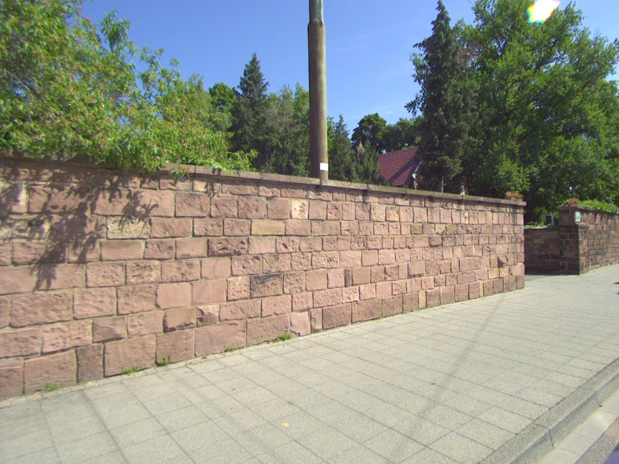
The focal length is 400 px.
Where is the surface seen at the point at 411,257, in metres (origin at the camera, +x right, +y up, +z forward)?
(1.67, -0.40, 6.53)

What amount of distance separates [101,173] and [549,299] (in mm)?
7648

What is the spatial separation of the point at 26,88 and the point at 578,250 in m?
14.0

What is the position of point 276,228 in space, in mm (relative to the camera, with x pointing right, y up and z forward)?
(-397, 45, 4888)

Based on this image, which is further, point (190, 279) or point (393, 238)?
point (393, 238)

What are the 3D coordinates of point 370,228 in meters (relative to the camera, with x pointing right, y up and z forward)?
(0.90, 0.05, 5.92)

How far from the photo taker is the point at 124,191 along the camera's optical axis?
3.82 m

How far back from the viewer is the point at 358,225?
5751mm

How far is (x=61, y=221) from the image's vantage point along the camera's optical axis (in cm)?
352

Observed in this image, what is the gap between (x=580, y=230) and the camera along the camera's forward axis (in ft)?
40.1

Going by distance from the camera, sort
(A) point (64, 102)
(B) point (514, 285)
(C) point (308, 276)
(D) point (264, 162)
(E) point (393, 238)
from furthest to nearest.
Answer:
(D) point (264, 162) > (B) point (514, 285) > (E) point (393, 238) > (C) point (308, 276) > (A) point (64, 102)

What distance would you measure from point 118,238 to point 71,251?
0.38m

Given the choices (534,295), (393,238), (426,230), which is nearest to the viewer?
(393,238)

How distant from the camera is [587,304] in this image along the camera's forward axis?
7107mm

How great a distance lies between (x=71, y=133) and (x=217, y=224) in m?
1.56

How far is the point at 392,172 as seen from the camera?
49.9m

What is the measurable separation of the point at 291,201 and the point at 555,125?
35.7m

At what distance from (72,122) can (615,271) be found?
14.9 m

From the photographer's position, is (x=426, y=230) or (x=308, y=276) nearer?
(x=308, y=276)

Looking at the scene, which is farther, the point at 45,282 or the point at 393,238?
the point at 393,238

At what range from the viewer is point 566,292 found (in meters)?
8.61

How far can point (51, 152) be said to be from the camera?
3.42 metres

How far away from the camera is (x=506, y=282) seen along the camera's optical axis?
8.60 metres
